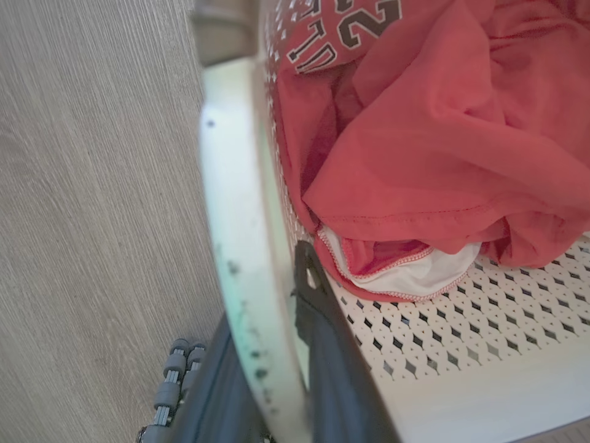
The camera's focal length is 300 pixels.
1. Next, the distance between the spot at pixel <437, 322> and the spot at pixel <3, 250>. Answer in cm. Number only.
45.9
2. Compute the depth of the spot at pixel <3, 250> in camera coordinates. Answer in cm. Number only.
33.9
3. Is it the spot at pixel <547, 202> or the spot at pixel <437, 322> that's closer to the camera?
spot at pixel <547, 202>
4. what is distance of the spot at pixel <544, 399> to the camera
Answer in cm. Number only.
13.6
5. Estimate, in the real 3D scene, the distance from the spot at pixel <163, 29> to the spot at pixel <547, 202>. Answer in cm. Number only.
37.8
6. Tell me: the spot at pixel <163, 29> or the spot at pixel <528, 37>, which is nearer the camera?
spot at pixel <528, 37>
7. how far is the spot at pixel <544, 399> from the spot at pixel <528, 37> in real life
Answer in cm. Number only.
17.4
